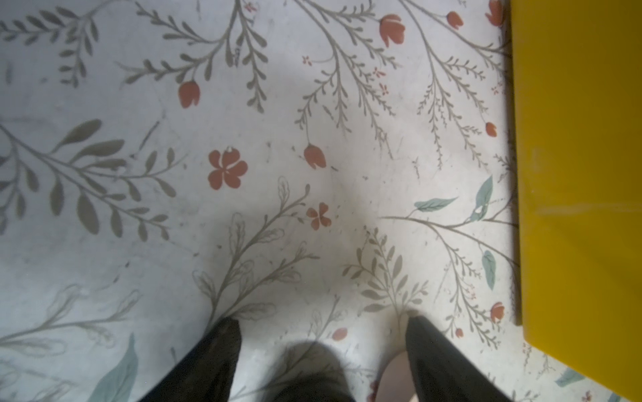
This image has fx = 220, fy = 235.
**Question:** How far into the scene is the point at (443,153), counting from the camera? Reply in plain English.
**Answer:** Approximately 12.6cm.

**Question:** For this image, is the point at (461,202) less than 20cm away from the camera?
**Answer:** yep

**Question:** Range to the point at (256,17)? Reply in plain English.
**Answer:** It's about 9.8cm away.

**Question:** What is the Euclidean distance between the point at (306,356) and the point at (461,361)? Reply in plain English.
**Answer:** roughly 6.7cm

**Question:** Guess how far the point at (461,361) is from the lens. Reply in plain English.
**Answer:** Around 6.8cm.

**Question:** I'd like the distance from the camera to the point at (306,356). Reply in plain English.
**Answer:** Approximately 10.7cm.

